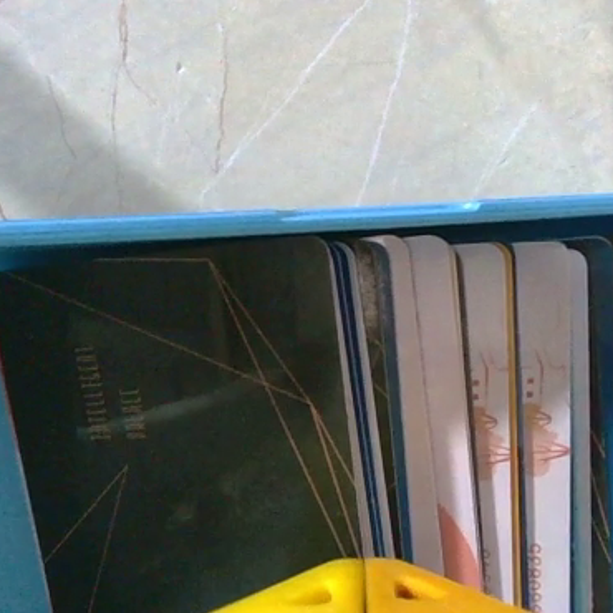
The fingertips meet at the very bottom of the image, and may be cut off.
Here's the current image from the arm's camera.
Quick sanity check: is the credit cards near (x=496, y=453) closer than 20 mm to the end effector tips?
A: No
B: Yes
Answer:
A: No
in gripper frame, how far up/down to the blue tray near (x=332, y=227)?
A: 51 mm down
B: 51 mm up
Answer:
B: 51 mm up
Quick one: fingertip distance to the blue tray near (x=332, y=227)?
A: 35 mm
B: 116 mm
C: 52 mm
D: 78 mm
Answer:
C: 52 mm
